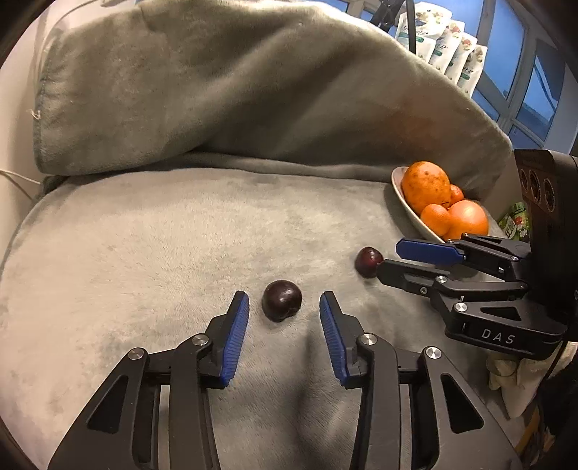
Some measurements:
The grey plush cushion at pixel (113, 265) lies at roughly 13 cm from the camera.
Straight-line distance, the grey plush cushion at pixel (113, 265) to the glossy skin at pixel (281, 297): 12 cm.
